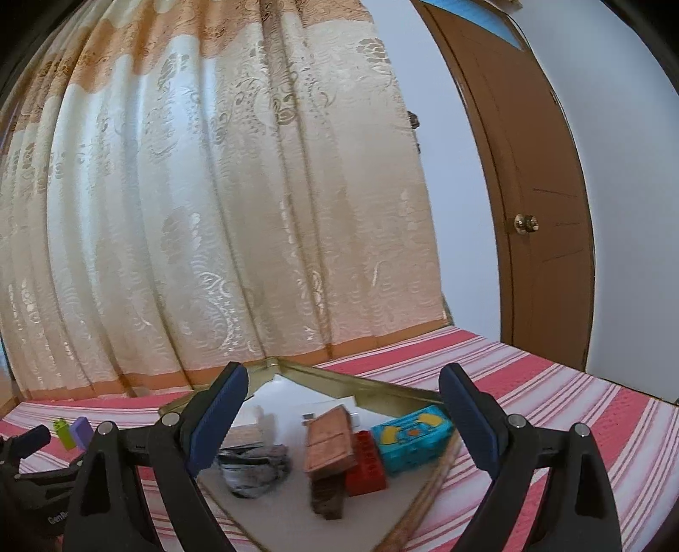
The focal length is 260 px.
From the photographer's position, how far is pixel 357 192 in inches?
16.13

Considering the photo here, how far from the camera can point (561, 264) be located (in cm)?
72.2

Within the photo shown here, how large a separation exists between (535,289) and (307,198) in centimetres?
76.1

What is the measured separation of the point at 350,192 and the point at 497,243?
468mm

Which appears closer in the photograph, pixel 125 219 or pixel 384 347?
pixel 125 219

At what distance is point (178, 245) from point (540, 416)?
0.543 meters

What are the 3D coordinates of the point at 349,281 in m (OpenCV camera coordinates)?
(0.012, -0.018, 0.435)

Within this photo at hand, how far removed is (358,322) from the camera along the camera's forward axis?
459 mm

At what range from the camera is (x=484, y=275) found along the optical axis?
62.2 cm

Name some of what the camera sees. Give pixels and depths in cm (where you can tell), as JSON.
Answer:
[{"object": "green brick", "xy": [64, 433]}, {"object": "tin", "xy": [382, 389], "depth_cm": 26.3}, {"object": "brown door", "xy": [539, 191], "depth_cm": 65.9}, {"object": "pink-brown block", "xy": [331, 442], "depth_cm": 18.9}, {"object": "brass knob", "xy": [525, 223], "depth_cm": 61.1}]

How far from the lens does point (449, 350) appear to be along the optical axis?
1.377 ft

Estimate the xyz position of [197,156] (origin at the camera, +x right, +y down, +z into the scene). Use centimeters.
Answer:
(-23.3, -21.9, 33.0)

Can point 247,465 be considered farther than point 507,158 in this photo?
No

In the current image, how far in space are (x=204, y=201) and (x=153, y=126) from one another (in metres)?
0.211

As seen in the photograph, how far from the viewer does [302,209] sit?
0.402 m

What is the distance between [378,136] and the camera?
39.6 cm

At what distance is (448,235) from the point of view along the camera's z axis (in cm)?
57.9
